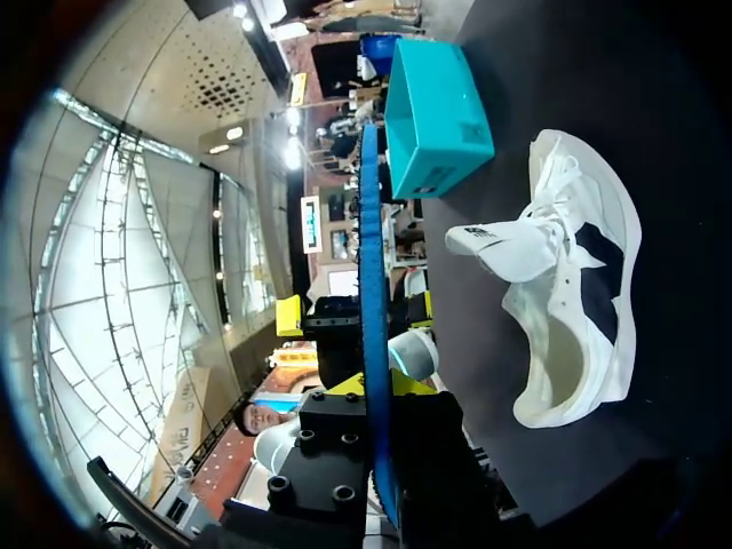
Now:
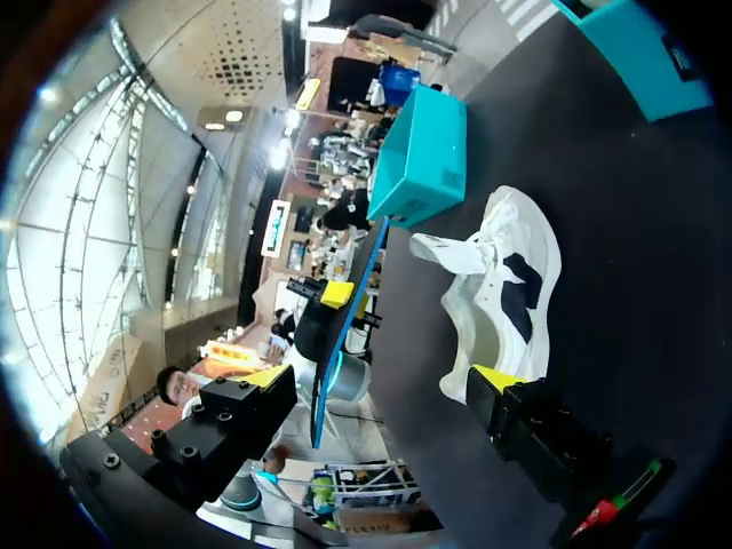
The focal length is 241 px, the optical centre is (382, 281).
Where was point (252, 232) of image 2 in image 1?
[289, 234]
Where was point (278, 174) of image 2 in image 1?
[297, 172]
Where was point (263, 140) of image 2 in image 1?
[272, 145]
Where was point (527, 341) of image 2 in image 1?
[613, 342]
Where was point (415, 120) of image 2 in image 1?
[409, 78]
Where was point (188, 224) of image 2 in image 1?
[224, 246]
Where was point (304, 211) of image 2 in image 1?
[335, 199]
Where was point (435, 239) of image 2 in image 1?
[479, 231]
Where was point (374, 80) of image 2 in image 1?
[359, 56]
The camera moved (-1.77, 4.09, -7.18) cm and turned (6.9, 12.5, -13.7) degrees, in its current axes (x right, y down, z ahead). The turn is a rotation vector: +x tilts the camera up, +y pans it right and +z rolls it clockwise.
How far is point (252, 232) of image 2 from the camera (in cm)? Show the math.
In image 1: (289, 234)
Lens distortion: too large to triangulate
Depth: about 583.1 cm
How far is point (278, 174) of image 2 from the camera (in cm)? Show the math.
In image 1: (297, 172)
Lens distortion: too large to triangulate
Depth: about 555.3 cm
